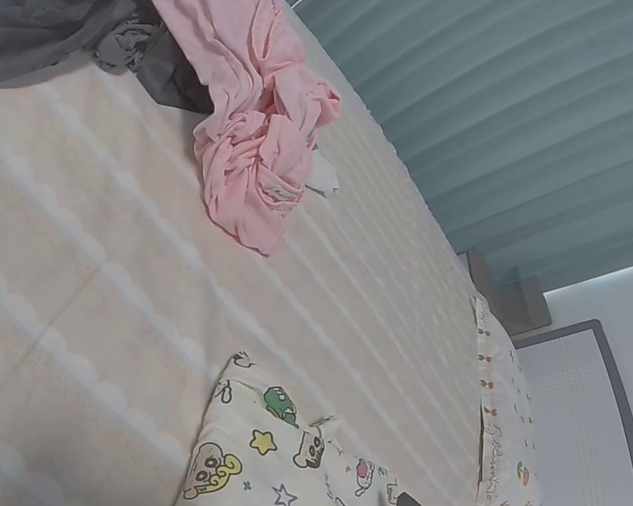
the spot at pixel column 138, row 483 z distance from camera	8 in
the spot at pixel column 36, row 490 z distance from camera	6 in
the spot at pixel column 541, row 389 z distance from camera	50 in
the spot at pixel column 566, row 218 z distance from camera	61 in
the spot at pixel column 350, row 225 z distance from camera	26 in
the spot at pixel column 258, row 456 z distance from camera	10 in
